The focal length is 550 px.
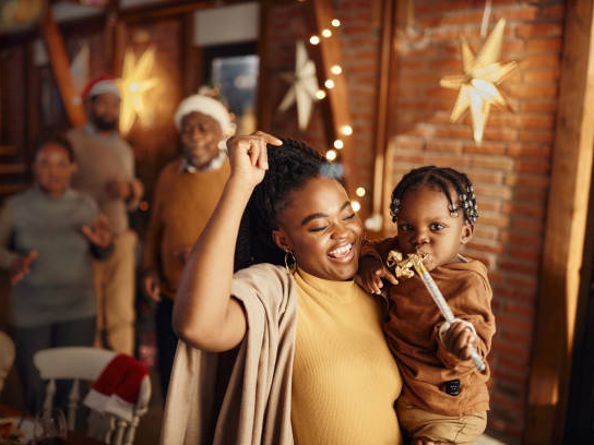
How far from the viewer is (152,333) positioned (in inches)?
183

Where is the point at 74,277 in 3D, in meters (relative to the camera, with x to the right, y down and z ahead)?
(-1.07, 0.26, 2.63)

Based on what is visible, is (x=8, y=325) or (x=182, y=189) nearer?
(x=182, y=189)

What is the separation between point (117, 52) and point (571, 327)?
188 inches

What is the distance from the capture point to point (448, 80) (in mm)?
2115

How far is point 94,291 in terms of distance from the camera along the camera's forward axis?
2.79m

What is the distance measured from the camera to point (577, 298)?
284 centimetres

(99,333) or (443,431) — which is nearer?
(443,431)

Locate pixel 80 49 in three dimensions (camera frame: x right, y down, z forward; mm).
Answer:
(-2459, -1963, 6214)

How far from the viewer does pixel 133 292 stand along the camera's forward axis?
4226mm

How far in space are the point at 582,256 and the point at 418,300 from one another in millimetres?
2013

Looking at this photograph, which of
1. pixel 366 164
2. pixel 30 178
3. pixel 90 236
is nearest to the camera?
pixel 90 236

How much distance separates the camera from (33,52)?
728 cm

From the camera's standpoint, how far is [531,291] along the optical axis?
295 cm

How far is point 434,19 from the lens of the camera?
10.5ft

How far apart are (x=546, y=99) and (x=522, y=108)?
12 cm

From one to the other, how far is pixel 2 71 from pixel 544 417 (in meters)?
8.39

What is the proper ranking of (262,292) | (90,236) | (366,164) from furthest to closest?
(366,164)
(90,236)
(262,292)

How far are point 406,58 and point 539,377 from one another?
6.40 ft

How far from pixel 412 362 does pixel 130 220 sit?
13.4 feet

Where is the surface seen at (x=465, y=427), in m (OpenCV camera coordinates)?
(0.36, 0.44, 1.19)

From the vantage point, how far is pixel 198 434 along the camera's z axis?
1.11m

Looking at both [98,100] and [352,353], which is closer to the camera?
[352,353]
